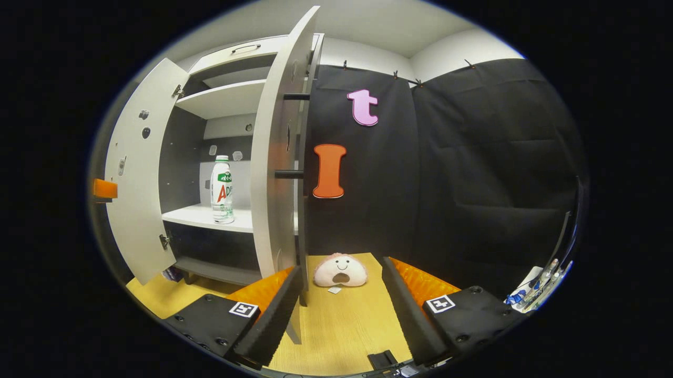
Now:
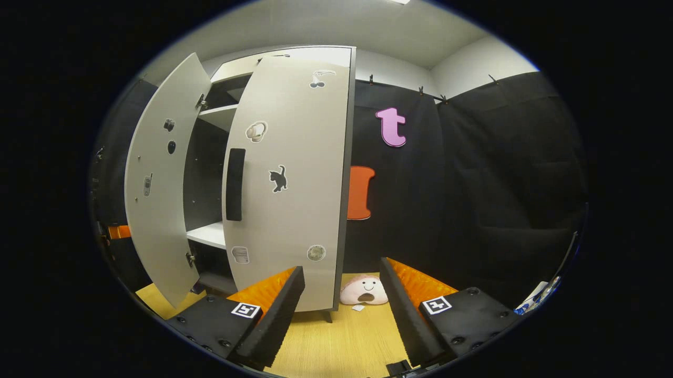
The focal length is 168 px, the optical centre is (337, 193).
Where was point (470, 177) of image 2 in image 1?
[445, 155]
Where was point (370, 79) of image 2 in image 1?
[344, 64]
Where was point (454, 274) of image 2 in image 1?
[436, 257]
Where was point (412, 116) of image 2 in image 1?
[385, 98]
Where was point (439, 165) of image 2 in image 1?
[413, 144]
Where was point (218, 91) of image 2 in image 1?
[195, 81]
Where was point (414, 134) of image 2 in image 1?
[386, 114]
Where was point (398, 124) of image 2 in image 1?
[370, 104]
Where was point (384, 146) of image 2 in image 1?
[355, 125]
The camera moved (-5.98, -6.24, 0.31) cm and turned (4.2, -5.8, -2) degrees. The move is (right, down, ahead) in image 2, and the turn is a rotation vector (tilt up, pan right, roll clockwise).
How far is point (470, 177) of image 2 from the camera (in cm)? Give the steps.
Match in image 1: (445, 155)
Lens distortion: too large to triangulate
Depth by eye ≈ 75.2 cm
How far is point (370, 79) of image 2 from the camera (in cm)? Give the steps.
Match in image 1: (344, 64)
Lens distortion: too large to triangulate
Depth by eye ≈ 96.5 cm
